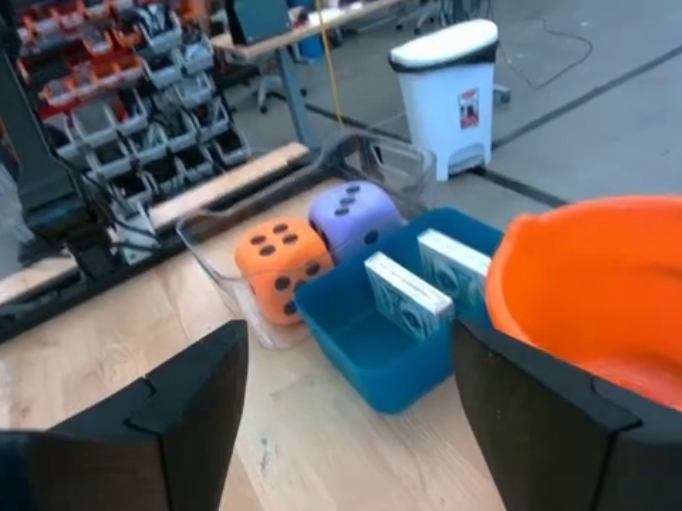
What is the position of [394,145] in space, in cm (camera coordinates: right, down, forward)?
(6.0, -12.8, 53.9)

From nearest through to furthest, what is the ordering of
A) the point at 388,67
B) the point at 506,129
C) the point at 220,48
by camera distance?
the point at 220,48 → the point at 506,129 → the point at 388,67

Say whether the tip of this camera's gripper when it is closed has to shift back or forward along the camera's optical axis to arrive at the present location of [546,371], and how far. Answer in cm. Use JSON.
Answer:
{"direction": "back", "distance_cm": 3.2}

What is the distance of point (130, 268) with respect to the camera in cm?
60.7

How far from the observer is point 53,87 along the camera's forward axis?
1.829 m

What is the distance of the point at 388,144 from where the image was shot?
54.9 cm

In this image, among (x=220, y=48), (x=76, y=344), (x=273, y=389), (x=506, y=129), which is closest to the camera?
(x=273, y=389)

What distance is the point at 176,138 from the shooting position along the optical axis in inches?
82.55

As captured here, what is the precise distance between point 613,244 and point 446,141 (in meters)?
1.901

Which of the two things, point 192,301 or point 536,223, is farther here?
point 192,301

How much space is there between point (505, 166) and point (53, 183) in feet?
6.841

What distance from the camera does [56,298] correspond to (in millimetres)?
574

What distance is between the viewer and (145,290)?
583mm

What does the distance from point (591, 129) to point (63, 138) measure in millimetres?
2482

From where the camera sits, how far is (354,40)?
485.5cm

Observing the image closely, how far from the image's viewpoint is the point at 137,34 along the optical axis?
73.32 inches

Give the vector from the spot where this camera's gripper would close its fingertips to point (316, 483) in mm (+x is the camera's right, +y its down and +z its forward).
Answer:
(-20, 150, 227)

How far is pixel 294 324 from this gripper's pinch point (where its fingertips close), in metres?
0.366

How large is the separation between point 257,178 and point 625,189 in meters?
1.735

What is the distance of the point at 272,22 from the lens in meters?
2.137

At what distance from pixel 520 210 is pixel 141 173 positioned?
5.513 feet

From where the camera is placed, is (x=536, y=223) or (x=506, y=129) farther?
(x=506, y=129)

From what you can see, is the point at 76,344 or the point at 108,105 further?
the point at 108,105

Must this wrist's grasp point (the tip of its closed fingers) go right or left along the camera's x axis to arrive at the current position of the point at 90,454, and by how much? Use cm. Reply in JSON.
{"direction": "left", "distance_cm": 2.5}

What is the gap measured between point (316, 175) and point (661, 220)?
477mm

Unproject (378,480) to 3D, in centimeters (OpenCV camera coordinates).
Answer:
(2.6, 16.1, 32.9)

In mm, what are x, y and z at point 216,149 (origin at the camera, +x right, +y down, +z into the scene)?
(-616, -522, 2220)
